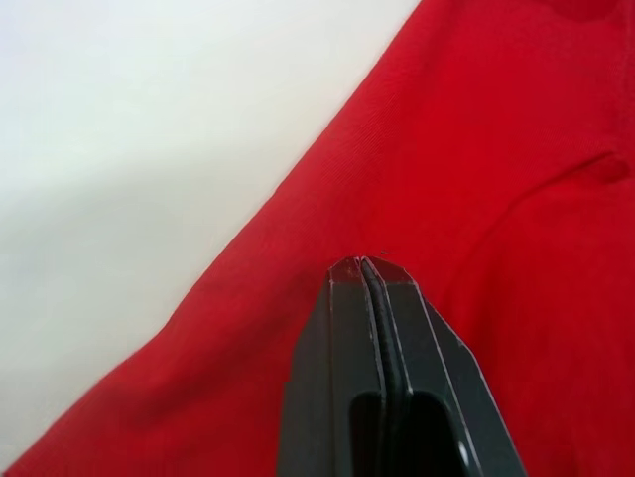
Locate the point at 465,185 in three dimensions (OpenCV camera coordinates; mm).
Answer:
(43, -15, 114)

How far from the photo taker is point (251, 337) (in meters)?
0.086

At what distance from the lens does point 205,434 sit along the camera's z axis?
0.262 feet

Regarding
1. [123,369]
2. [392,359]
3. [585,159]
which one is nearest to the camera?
[392,359]

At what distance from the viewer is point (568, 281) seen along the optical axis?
0.329 feet

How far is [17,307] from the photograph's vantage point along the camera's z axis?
3.76 inches

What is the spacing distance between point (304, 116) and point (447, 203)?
0.050m

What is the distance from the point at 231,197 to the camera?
0.348 feet

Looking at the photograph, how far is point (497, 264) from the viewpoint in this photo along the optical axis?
104 mm

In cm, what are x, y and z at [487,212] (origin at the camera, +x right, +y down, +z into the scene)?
(4.9, -0.7, 11.1)

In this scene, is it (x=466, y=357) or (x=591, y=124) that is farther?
(x=591, y=124)

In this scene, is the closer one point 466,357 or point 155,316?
point 466,357

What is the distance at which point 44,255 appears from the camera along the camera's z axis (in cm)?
10.2

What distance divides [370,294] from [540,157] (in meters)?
0.086

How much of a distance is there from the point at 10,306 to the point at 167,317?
0.042 m

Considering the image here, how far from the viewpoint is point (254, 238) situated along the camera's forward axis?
0.321ft

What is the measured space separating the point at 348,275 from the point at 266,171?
0.150 ft

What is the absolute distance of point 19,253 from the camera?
0.102 metres

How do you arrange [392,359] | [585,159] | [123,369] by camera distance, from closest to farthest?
[392,359]
[123,369]
[585,159]

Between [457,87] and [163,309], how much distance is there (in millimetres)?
113

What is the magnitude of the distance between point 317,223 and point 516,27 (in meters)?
0.113

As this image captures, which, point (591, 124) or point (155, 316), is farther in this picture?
point (591, 124)

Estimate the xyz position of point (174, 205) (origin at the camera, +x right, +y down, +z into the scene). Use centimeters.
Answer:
(-3.9, -0.9, 10.7)
